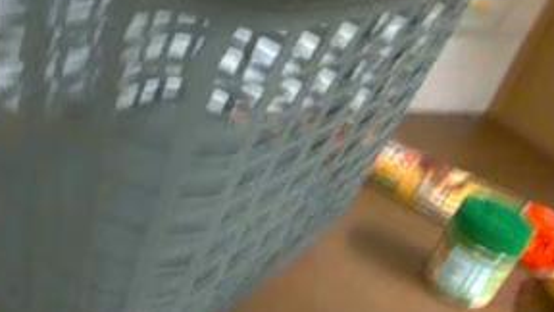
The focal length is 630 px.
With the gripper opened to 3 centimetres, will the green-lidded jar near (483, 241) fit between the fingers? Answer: no
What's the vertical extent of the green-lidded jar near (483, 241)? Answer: approx. 8.4 centimetres
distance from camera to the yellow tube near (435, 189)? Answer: approx. 69.2 centimetres
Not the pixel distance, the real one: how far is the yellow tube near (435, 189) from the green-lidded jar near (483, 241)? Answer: approx. 17.3 centimetres
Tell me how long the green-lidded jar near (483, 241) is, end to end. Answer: approx. 9.7 centimetres
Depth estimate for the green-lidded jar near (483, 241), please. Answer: approx. 52.9 centimetres
